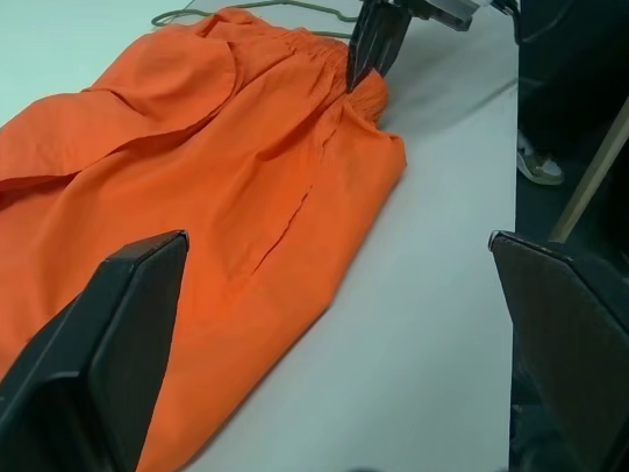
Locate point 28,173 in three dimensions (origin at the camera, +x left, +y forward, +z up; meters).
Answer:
(0.201, 0.312, 0.044)

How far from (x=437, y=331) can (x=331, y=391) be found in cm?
6.8

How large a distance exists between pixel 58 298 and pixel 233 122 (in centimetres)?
17.3

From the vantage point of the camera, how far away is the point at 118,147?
1.073 ft

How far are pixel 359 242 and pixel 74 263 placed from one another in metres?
0.181

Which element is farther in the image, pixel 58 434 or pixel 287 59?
pixel 287 59

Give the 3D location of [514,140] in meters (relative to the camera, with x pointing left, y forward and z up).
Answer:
(-0.159, 0.371, 0.077)

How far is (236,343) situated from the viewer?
0.801 ft

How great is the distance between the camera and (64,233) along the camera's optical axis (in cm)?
29.1

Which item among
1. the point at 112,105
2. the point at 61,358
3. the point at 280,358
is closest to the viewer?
the point at 61,358

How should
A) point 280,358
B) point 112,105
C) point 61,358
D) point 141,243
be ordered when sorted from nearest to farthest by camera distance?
point 61,358 < point 141,243 < point 280,358 < point 112,105

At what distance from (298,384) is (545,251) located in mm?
180

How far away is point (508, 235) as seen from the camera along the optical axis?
0.100m

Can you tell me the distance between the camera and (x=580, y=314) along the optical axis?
0.245 ft

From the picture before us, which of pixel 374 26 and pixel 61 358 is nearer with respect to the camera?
pixel 61 358

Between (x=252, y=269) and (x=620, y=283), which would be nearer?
(x=620, y=283)

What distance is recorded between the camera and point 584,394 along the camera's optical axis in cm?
7.4

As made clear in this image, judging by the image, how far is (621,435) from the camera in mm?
67

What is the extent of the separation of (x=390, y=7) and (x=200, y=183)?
7.27 inches

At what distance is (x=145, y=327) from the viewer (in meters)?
0.075

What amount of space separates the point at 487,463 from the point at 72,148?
33.0 centimetres

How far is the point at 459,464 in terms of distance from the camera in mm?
215

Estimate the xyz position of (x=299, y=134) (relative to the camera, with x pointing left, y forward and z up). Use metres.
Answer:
(0.012, 0.356, 0.079)
